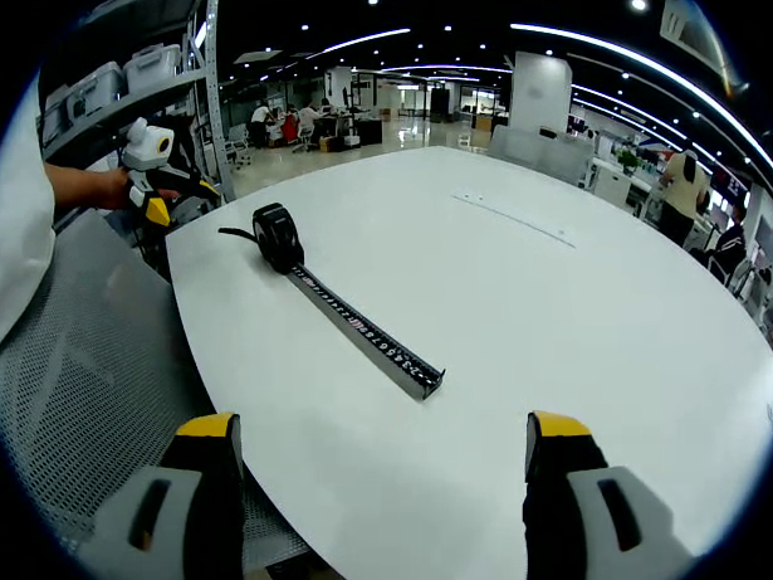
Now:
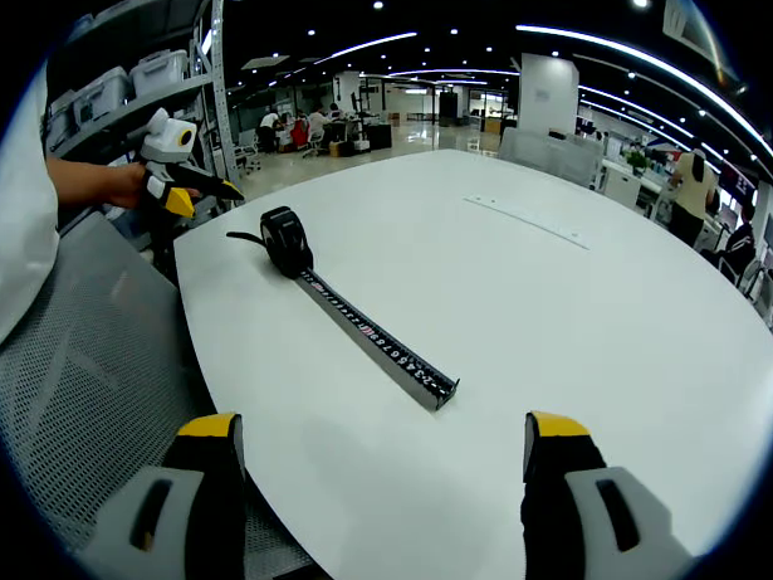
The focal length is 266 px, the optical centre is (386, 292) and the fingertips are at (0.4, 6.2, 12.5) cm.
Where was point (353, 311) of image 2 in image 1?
[343, 305]
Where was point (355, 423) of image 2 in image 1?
[346, 413]
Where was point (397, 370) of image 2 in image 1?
[386, 362]
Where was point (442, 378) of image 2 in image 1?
[428, 368]
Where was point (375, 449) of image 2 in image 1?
[367, 443]
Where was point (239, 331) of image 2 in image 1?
[233, 326]
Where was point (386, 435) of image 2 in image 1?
[376, 425]
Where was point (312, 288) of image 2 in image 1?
[303, 283]
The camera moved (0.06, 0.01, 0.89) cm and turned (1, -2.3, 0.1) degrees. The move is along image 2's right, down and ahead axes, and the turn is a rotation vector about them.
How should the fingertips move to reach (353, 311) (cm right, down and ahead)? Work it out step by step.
Same point in image 1: (343, 305)
Lens distortion: small
Without the rotation = (343, 305) rotated by (-1, 2.3, -0.1) degrees = (354, 310)
Disparity in x = 354 − 353 = 1 px, too small to triangulate
Depth by eye ≈ 27.7 cm
Right of the camera = (x − centre x) × depth / focal length = (353 − 386) × 27.7 / 266 = -3.4 cm
Down from the camera = (y − centre y) × depth / focal length = (311 − 292) × 27.7 / 266 = 2.0 cm
Offset = (right, down, depth) − fingertips = (-3.4, 2.0, 27.7) − (0.4, 6.2, 12.5) = (-3.8, -4.2, 15.2) cm
Between the fingers? no
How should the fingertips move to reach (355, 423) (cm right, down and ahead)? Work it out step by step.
Same point in image 1: (346, 413)
Lens distortion: small
Without the rotation = (346, 413) rotated by (-1, 2.3, -0.1) degrees = (357, 418)
Disparity in y = 418 − 423 = -5 px, too small to triangulate
Depth by eye ≈ 19.3 cm
Right of the camera ≈ -2.5 cm
Down from the camera ≈ 10.4 cm
Offset = (right, down, depth) − fingertips = (-2.5, 10.4, 19.3) − (0.4, 6.2, 12.5) = (-2.9, 4.2, 6.8) cm
Between the fingers? no
